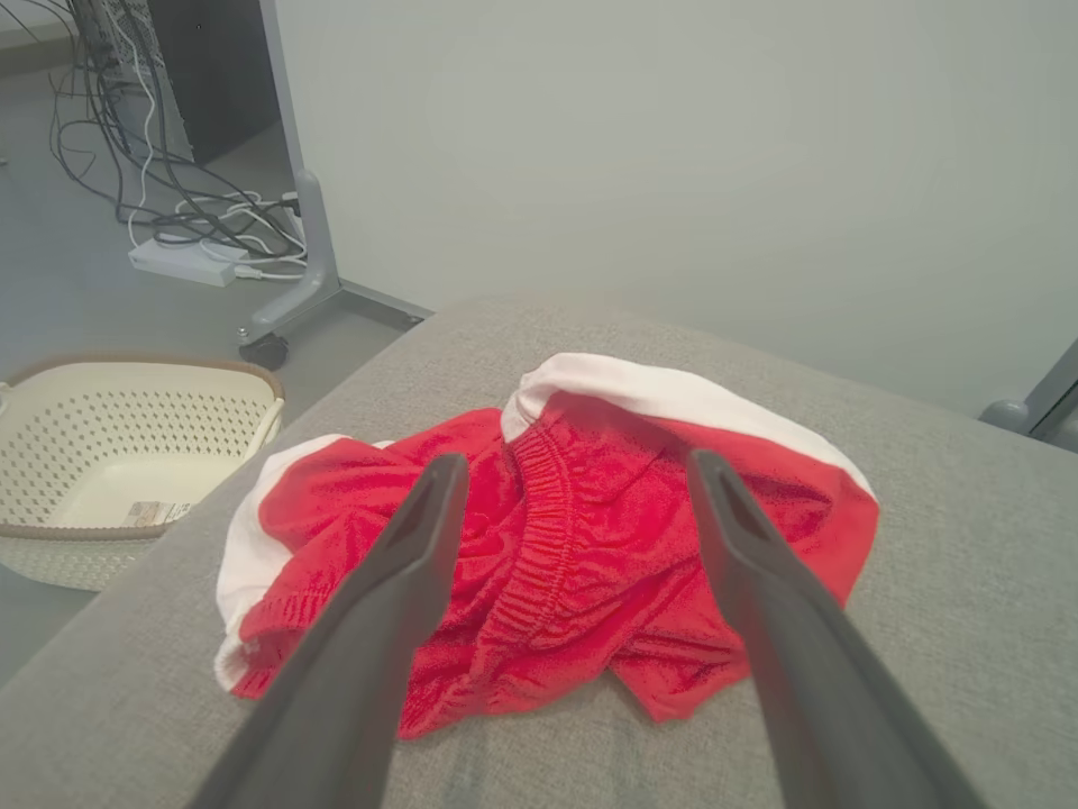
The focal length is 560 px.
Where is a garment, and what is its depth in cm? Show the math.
Location: (583, 602)
Edges: (532, 373), (554, 698)
Size in pixels = sqrt((554 - 532)^2 + (698 - 373)^2) = 326 px
True size ≈ 10.5 cm
Distance = focal length * true size / size in pixels = 560 * 10.5 / 326 = 18.0 cm
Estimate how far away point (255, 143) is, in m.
1.39
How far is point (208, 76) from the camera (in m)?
1.21
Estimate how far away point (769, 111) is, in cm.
51.6
